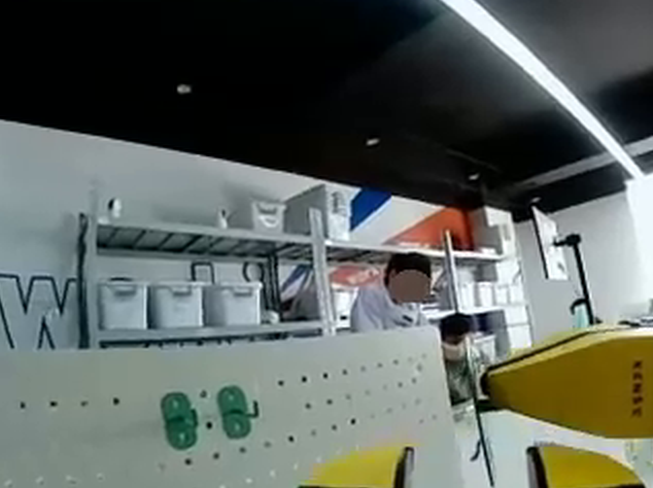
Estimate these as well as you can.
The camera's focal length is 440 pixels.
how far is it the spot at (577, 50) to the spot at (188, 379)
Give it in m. 3.45
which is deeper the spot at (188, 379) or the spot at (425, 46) spot at (425, 46)
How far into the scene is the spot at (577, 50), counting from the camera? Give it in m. 2.68
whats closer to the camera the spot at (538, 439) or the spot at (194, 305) spot at (538, 439)
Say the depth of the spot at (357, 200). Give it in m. 4.42
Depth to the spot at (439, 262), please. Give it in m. 4.10
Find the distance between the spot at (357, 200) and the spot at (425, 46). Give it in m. 1.98
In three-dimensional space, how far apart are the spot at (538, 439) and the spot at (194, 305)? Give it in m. 1.86
